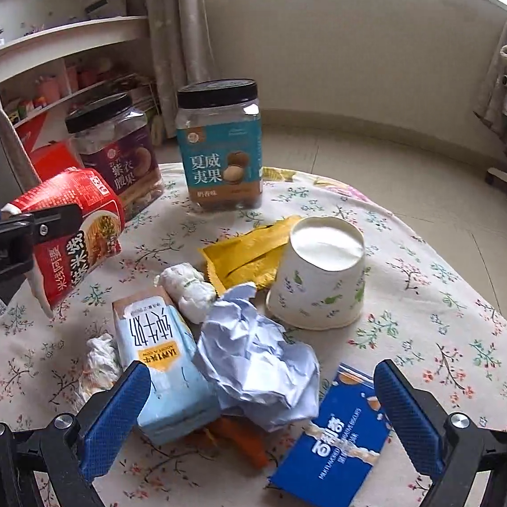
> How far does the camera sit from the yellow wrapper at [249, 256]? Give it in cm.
25.0 centimeters
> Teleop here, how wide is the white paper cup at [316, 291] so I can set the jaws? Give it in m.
0.067 meters
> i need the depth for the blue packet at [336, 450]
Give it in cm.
14.8 centimeters
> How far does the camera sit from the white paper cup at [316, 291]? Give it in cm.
18.6 centimeters
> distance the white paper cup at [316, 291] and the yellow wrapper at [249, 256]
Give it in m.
0.086 meters
